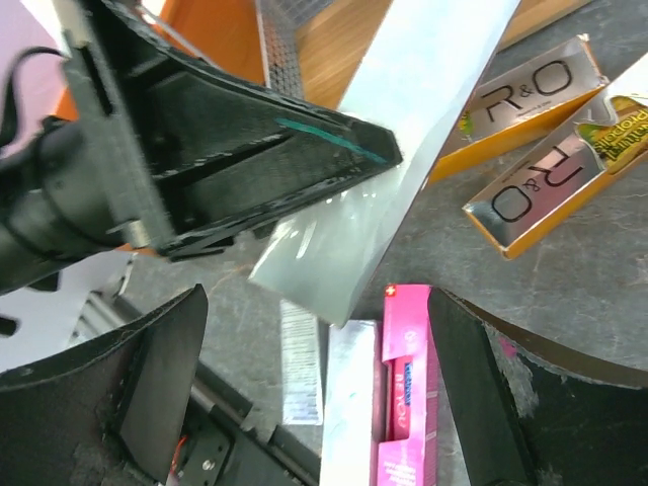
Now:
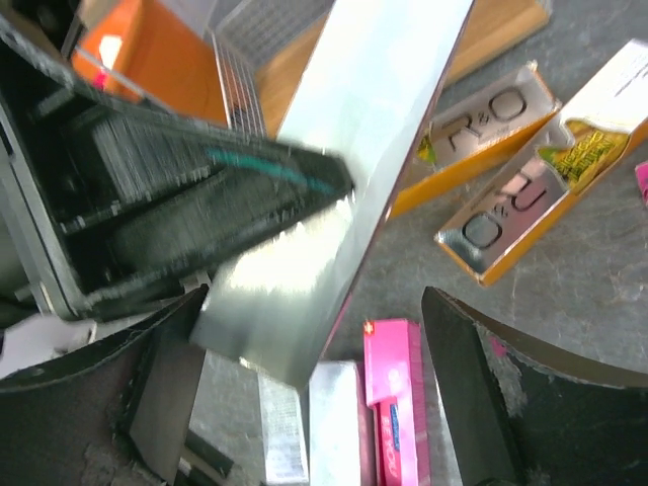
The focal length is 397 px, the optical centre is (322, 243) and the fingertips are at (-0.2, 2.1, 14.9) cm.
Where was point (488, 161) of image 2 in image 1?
[525, 135]
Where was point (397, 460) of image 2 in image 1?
[407, 413]
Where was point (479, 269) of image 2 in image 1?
[504, 242]
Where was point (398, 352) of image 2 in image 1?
[417, 315]
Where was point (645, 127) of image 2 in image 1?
out of view
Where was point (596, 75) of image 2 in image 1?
out of view
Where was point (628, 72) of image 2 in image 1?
out of view
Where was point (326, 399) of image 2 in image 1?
[345, 353]
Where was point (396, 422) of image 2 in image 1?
[409, 379]
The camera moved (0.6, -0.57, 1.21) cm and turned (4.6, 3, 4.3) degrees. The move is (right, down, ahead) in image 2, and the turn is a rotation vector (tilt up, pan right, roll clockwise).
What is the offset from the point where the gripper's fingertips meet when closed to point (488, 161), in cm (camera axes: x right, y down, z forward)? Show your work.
Same point in image 1: (525, 135)
Lens distortion: small
Corrected for the turn = (525, 135) rotated by (-4.6, -3, -4.3) degrees = (489, 157)
Parallax in y = 157 - 161 = -4 px, too small to triangulate
Depth by eye ≈ 31.5 cm
Right of the camera ≈ 13.3 cm
Down from the camera ≈ -6.6 cm
Offset = (right, down, depth) - fingertips = (13.3, -6.6, 31.5) - (-0.2, 2.1, 14.9) = (13.5, -8.7, 16.6) cm
Is that point where the fingertips would close? no
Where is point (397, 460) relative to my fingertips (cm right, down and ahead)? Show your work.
Same point in image 1: (407, 413)
Lens distortion: small
Corrected for the turn = (407, 413) rotated by (-4.6, -3, -4.3) degrees = (402, 444)
Parallax in y = 444 - 460 = -16 px
Pixels from centre = 444 - 243 = 201 px
Depth = (focal length · move down - pixels from centre · move ahead) / parallax = (397 · (-0.57) - 201 · 1.21) / (-16) = (-226.29 - 243.21) / (-16) = -469.5 / (-16) = 29.3 cm
Right of the camera = (x - centre x) · depth / focal length = (397 - 322) · 29.3 / 397 = 5.5 cm
Down from the camera = (y - centre y) · depth / focal length = (460 - 243) · 29.3 / 397 = 16.0 cm
Offset = (right, down, depth) - fingertips = (5.5, 16.0, 29.3) - (-0.2, 2.1, 14.9) = (5.7, 13.9, 14.4) cm
Is that point where the fingertips would close? no
